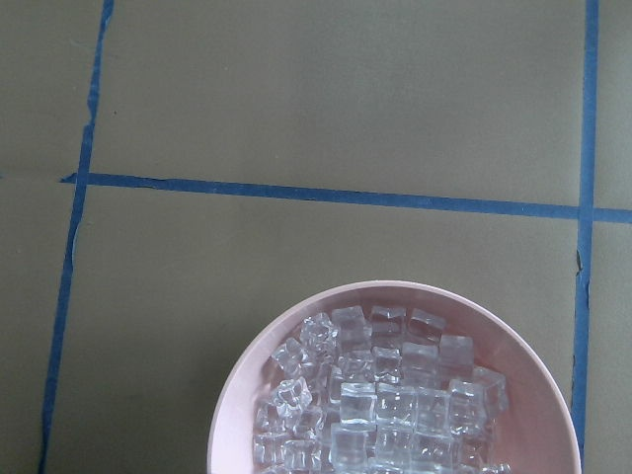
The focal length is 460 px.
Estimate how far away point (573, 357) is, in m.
0.338
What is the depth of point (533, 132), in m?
0.356
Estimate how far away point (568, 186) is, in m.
0.350
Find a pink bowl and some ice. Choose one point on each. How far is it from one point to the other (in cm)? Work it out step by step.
Pink bowl: pixel (536, 443), depth ≈ 27.4 cm
Ice: pixel (358, 397), depth ≈ 29.6 cm
Difference across the image ≈ 10.7 cm
Depth difference = 29.6 - 27.4 = 2.2 cm
Distance = √(difference across the image² + depth difference²) = √(10.7² + 2.2²) = 10.9 cm
